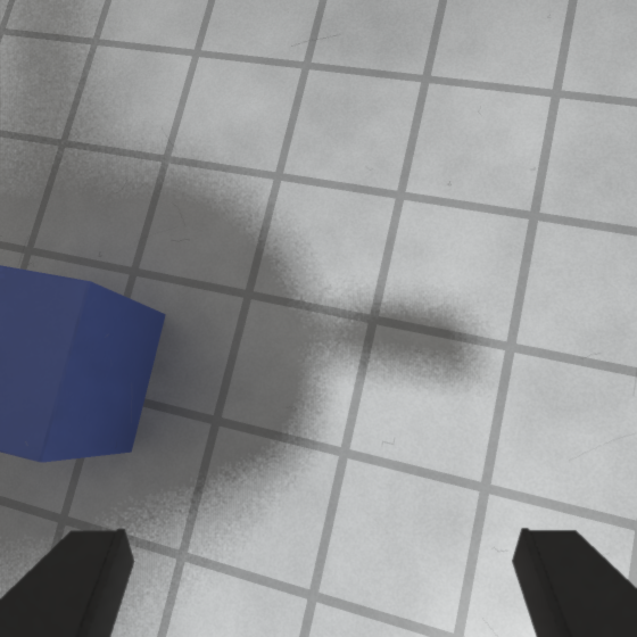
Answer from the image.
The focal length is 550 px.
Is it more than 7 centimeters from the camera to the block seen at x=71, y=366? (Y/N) Y
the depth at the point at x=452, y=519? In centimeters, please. roughly 15.5 centimeters
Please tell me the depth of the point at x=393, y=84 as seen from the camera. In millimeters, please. roughly 182 millimeters
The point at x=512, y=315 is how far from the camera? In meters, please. roughly 0.163 meters
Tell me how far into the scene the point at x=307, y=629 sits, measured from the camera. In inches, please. roughly 6.1 inches
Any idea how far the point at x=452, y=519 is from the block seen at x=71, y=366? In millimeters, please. roughly 110 millimeters
